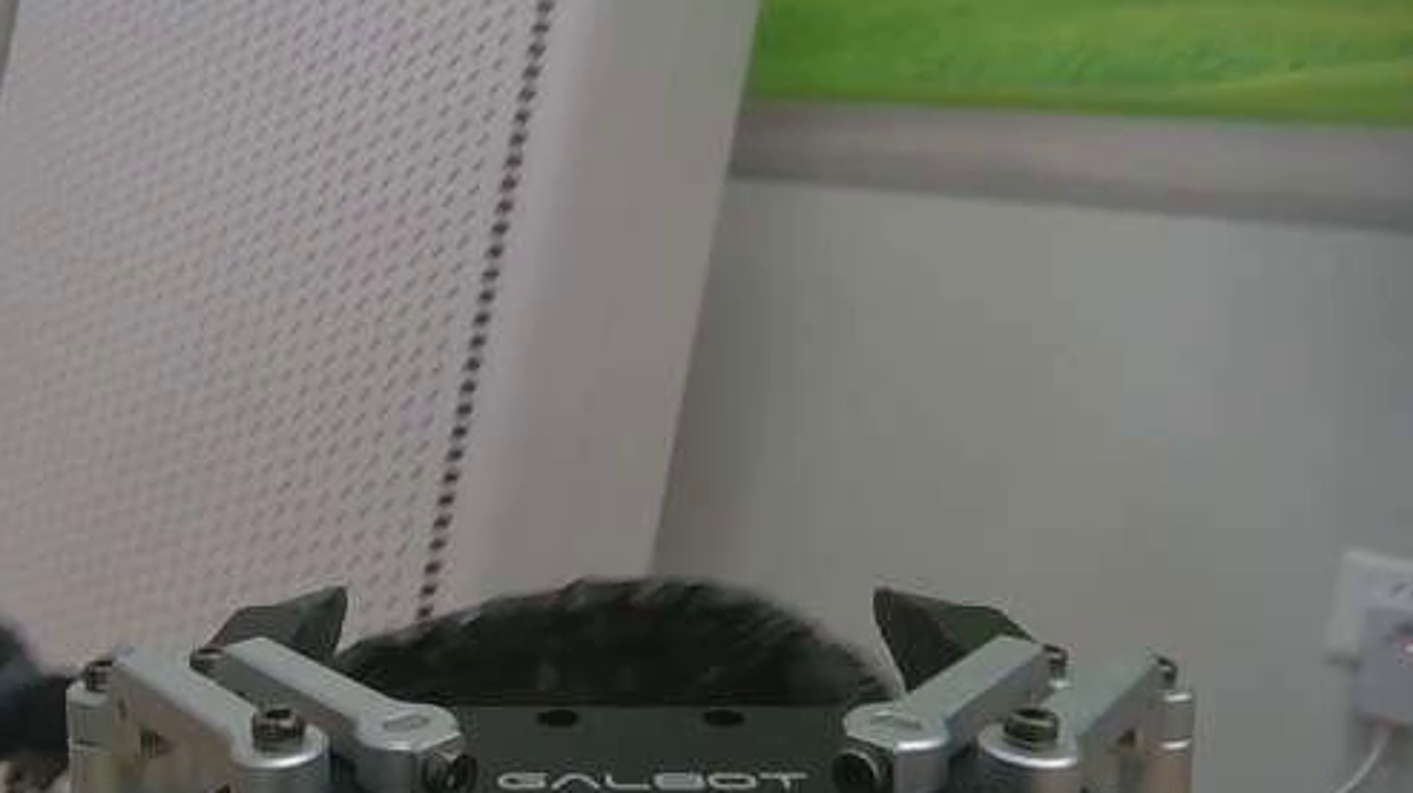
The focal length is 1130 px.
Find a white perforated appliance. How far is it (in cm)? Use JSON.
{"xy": [325, 303], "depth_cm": 73.3}
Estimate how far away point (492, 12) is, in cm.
69.6
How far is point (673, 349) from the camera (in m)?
0.88
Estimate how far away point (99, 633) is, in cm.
80.2
